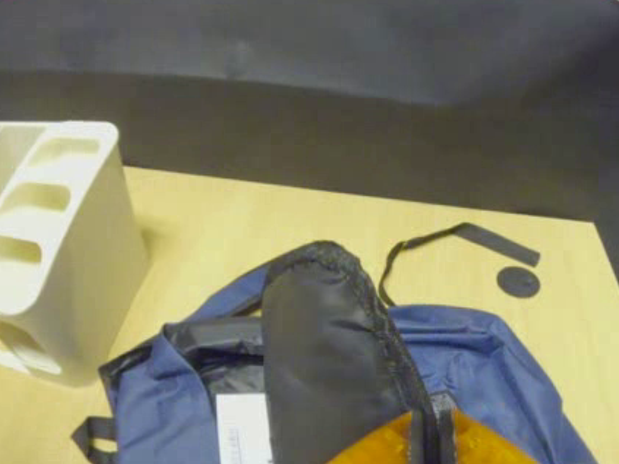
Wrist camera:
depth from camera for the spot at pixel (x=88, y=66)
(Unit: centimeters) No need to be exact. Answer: ~67 centimeters
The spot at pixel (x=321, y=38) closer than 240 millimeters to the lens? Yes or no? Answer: no
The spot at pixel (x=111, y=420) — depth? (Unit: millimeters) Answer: ~406 millimeters
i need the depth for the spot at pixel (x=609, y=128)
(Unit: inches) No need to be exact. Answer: ~19 inches
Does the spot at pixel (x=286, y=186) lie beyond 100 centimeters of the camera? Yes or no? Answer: no
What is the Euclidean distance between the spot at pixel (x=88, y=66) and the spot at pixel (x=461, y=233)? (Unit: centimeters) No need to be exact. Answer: ~64 centimeters
